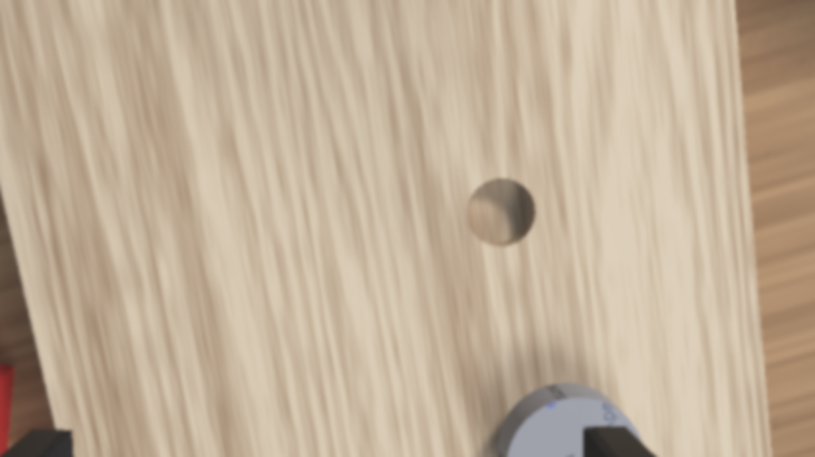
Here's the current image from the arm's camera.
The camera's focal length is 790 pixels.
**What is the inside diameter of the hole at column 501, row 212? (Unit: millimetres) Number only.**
15

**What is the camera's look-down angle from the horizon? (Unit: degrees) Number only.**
80

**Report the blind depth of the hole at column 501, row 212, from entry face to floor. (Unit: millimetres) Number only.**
6

